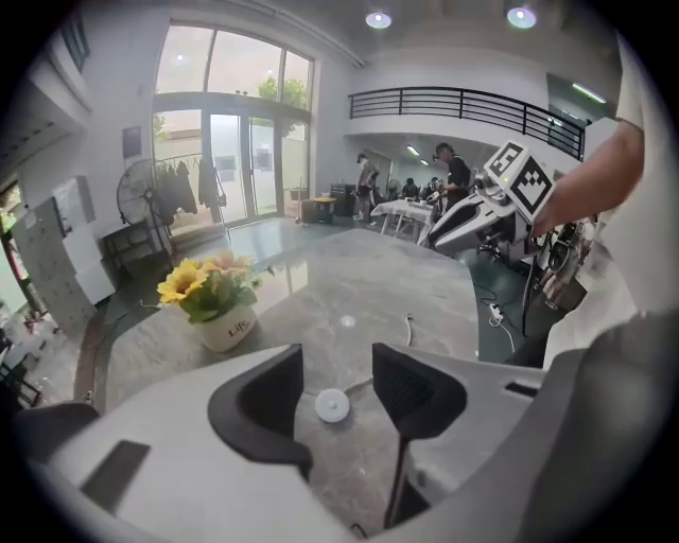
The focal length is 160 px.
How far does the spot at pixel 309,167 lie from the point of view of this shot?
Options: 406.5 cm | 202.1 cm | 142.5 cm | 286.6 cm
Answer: 406.5 cm
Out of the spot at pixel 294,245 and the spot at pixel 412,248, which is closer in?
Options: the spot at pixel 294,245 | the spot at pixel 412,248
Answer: the spot at pixel 412,248
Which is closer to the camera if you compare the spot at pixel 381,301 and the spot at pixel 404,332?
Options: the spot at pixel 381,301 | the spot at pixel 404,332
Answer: the spot at pixel 404,332
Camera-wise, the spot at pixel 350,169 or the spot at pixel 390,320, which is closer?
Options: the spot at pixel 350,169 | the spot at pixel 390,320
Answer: the spot at pixel 390,320
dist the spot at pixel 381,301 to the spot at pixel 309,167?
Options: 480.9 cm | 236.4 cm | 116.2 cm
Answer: 480.9 cm
